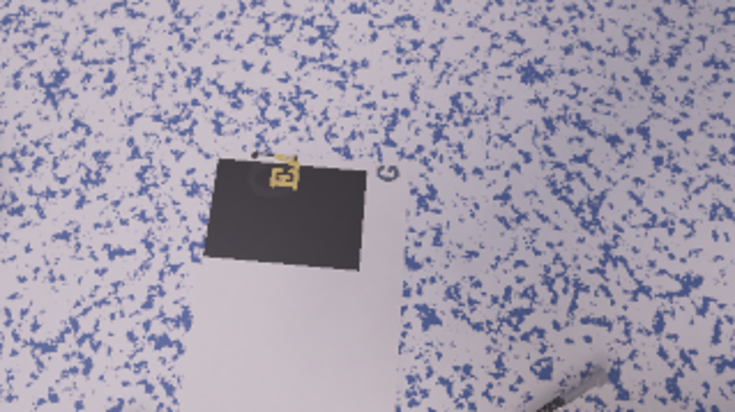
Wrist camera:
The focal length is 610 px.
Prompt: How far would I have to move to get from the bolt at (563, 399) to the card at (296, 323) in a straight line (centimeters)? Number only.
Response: 6.9

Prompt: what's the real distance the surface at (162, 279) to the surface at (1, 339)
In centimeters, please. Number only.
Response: 4.4

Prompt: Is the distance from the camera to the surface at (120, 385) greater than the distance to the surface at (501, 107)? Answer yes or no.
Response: No

